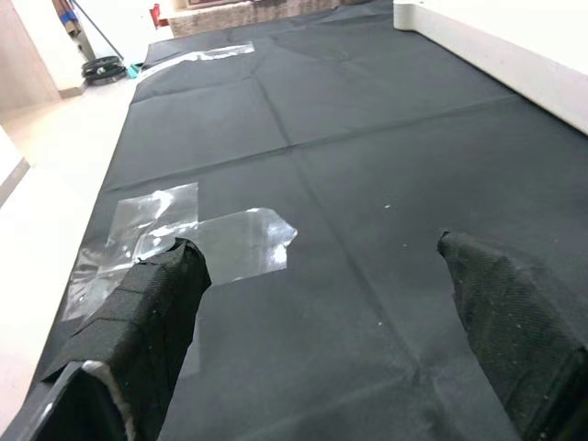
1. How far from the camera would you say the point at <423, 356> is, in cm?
15.6cm
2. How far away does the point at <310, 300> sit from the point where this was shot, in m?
0.187m
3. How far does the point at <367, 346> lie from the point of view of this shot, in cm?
16.4cm
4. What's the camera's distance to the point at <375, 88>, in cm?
39.4cm
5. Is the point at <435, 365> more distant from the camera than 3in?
yes
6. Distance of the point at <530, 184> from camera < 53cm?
yes
